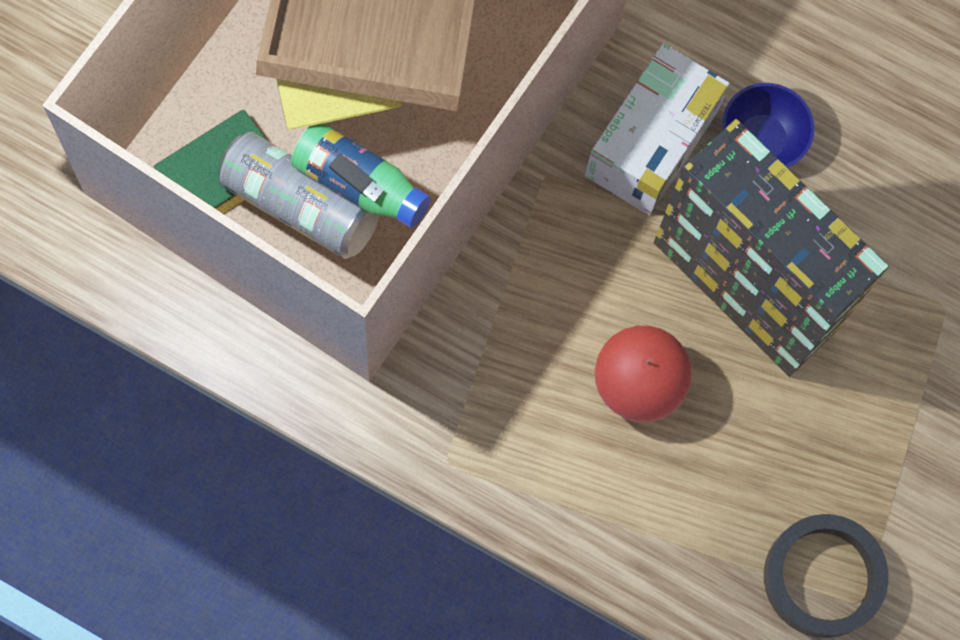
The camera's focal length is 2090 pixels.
Estimate how far from the lens pixel (418,182) is.

1.8 m

For pixel (217,410) and the box at pixel (656,129), which is farther from the camera?

Pixel (217,410)

0.8 m: is the bottle at pixel (382,173) farther than that from the camera?

Yes

How do pixel (248,270) and pixel (107,417) compare, which is closer to the camera?

Pixel (248,270)

depth of the bowl at pixel (774,119)

1.9 m

Find the distance between pixel (535,108) and the camera.

1.7 m

Does the camera see pixel (427,172) at a greater distance than pixel (86,567)?

No

what's the real distance the bowl at pixel (774,119) to the bottle at pixel (382,173)

0.4 m

